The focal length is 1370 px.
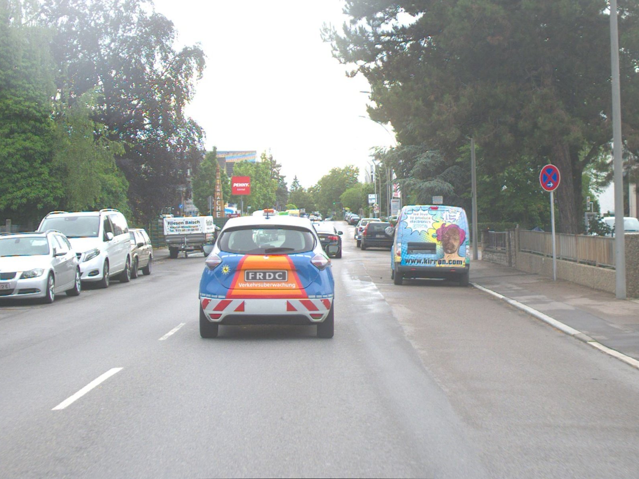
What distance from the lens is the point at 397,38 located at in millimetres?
36865

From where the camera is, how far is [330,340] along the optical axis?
16.7 meters

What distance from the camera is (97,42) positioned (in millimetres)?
67882

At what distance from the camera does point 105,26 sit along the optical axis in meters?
66.2

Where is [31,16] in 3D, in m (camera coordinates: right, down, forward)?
(-9.10, -7.00, 43.09)

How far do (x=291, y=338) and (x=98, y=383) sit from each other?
14.7 feet

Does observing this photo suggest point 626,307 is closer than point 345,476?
No

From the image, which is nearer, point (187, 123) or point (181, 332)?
point (181, 332)

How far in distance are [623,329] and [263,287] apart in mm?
5138

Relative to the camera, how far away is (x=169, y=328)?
61.8 feet

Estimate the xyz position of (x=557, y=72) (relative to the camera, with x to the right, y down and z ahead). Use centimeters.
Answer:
(634, -441, 3650)

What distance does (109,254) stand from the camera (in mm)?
32236

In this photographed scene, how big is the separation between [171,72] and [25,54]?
25.5 metres

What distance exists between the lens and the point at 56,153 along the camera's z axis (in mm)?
42746

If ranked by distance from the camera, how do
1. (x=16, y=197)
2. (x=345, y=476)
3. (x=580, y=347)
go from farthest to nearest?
(x=16, y=197) > (x=580, y=347) > (x=345, y=476)

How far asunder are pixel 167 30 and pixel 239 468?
197 ft

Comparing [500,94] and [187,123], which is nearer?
[500,94]

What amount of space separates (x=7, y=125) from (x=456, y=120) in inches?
622

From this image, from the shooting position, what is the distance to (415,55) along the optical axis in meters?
35.3

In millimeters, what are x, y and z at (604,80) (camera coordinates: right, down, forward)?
(7261, -4026, 34954)

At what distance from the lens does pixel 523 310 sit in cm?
2266

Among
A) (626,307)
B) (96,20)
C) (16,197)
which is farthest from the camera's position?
(96,20)

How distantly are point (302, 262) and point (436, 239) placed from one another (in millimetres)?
14980
